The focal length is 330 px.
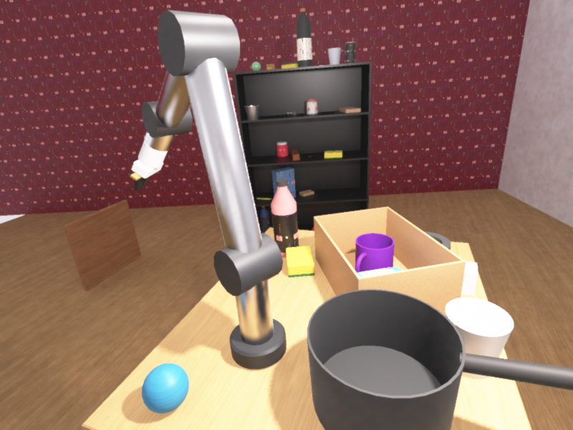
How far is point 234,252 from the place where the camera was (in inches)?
18.90

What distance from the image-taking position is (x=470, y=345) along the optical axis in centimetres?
46.6

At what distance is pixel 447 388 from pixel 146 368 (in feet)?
1.530

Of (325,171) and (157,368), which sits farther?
(325,171)

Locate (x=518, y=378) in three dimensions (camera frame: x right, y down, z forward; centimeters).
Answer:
(25.6, 18.1, 36.1)

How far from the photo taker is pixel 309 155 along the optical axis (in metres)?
2.317

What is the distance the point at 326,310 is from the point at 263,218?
6.417ft

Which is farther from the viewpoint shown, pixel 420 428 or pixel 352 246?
pixel 352 246

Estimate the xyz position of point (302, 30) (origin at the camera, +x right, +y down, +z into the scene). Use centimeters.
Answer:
(9.3, -106.9, 189.6)

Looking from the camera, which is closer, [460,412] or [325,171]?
[460,412]

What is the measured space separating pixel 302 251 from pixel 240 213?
1.326 feet

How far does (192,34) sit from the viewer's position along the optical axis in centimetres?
39.5

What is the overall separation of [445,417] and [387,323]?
0.172 meters

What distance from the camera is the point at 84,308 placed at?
2249 millimetres

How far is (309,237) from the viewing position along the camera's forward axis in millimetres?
994

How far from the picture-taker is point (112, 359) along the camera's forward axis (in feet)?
5.866

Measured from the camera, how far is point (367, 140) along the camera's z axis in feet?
6.821
